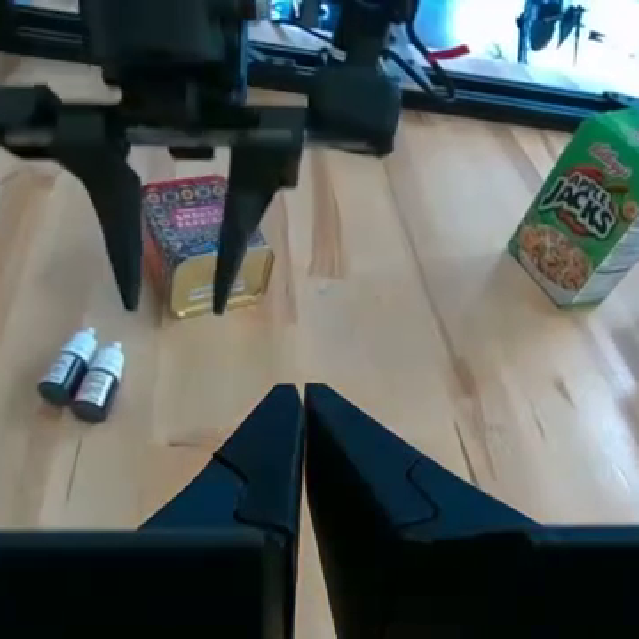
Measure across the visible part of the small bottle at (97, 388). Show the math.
Physical span ≈ 4.5 cm
Edge pixels: (85, 421), (116, 343)
Span in the image = √((116 - 85)² + (421 - 343)²) = 84 px
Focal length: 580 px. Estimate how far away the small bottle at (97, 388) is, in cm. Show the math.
Distance = focal length × physical span / span in the image = 580 × 4.5 / 84 = 31.1 cm
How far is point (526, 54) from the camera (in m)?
2.81
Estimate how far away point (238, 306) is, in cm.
37.5
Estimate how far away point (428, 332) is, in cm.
38.8
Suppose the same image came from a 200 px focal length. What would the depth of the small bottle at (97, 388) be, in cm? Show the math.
Distance = focal length × physical span / span in the image = 200 × 4.5 / 84 = 10.7 cm
